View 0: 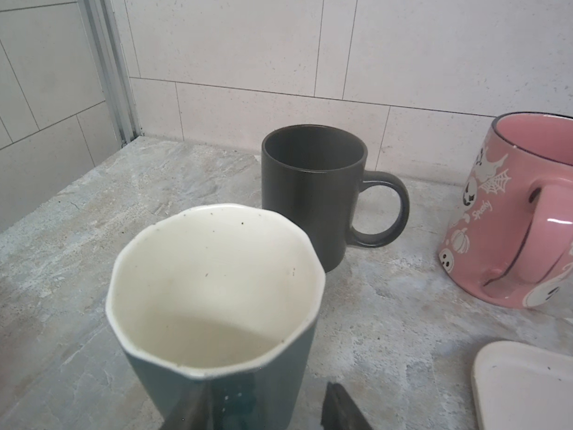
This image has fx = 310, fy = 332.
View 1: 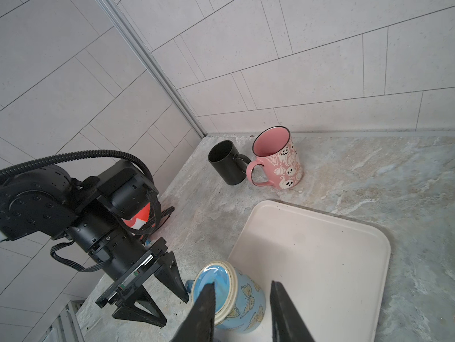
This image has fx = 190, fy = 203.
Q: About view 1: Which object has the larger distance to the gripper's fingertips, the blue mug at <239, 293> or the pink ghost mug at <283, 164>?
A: The pink ghost mug.
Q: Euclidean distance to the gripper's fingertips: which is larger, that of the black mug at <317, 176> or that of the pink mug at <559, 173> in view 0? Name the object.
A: The pink mug.
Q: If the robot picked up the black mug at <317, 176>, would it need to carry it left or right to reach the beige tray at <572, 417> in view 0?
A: Right.
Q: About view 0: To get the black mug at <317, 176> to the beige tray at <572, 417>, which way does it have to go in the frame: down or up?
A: Down.
